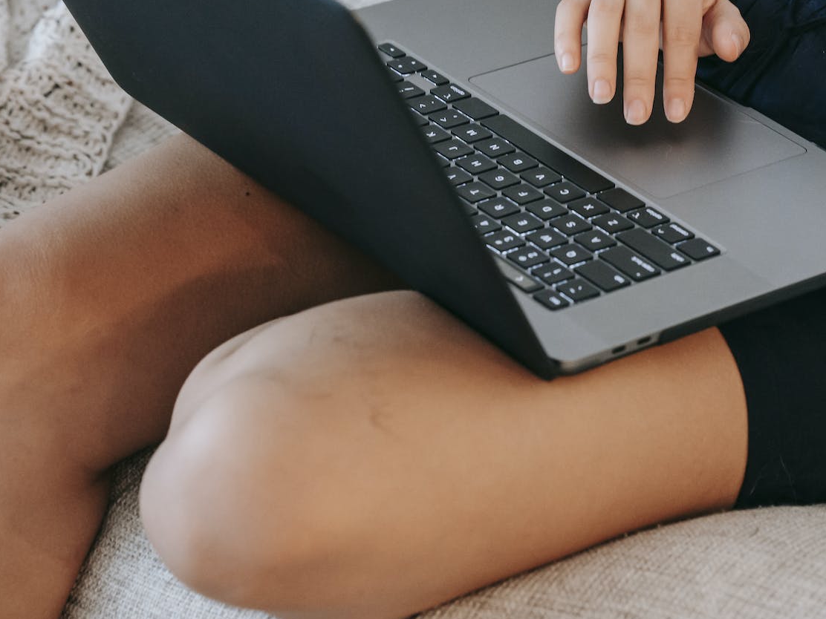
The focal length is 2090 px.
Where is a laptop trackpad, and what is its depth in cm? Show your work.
Position in the image: (639, 145)
Edge pixels: (475, 87), (803, 151)
Apparent size = sqrt((803 - 475)^2 + (151 - 87)^2) = 334 px
True size ≈ 17.6 cm
Depth = focal length * true size / apparent size = 2090 * 17.6 / 334 = 110.1 cm
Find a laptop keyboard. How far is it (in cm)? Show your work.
Position in the image: (540, 198)
Edge pixels: (379, 49), (649, 280)
Apparent size = sqrt((649 - 379)^2 + (280 - 49)^2) = 355 px
True size ≈ 17.6 cm
Depth = focal length * true size / apparent size = 2090 * 17.6 / 355 = 103.6 cm
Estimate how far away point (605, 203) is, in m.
1.04
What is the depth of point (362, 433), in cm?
93.2
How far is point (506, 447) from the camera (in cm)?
95.2
